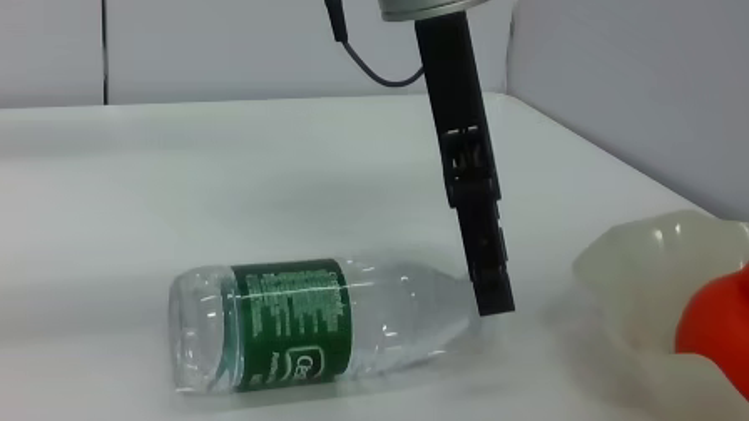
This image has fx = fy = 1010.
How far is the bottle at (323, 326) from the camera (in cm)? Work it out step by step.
Physical span ≈ 5.8 cm
Edge pixels: (320, 261), (327, 380)
Apparent span = √((327 − 320)² + (380 − 261)²) = 119 px
Distance from the camera = focal length × physical span ÷ apparent span = 1010 × 5.8 ÷ 119 = 49.2 cm
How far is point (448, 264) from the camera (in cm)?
66.2
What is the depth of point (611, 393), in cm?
53.2
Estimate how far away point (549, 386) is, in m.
0.533
